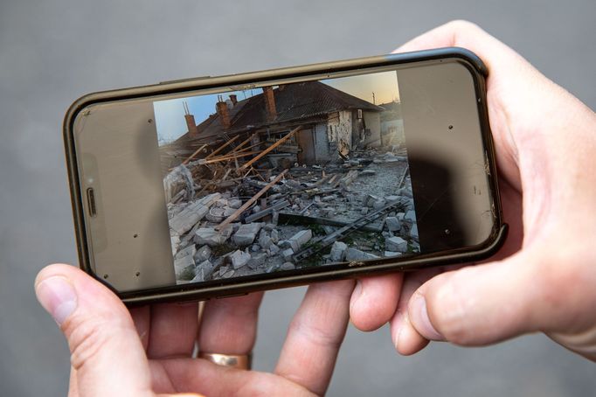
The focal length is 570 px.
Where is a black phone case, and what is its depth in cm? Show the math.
Pixel: (297, 275)
Edge pixels: (73, 198), (493, 159)
Size in the image = sqrt((493 - 73)^2 + (198 - 159)^2) = 422 px
Actual size ≈ 14.6 cm
Distance = focal length * actual size / size in the image = 570 * 14.6 / 422 = 19.7 cm
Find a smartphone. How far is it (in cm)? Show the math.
Pixel: (284, 177)
Edge pixels: (74, 202), (490, 153)
Size in the image = sqrt((490 - 74)^2 + (202 - 153)^2) = 419 px
Actual size ≈ 14.5 cm
Distance = focal length * actual size / size in the image = 570 * 14.5 / 419 = 19.7 cm
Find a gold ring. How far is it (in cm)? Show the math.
Pixel: (229, 359)
Edge pixels: (198, 356), (252, 362)
Size in the image = sqrt((252 - 198)^2 + (362 - 356)^2) = 54 px
Actual size ≈ 2.1 cm
Distance = focal length * actual size / size in the image = 570 * 2.1 / 54 = 22.2 cm
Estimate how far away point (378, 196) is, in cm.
19.9
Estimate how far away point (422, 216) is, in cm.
19.9
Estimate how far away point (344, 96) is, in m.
0.201
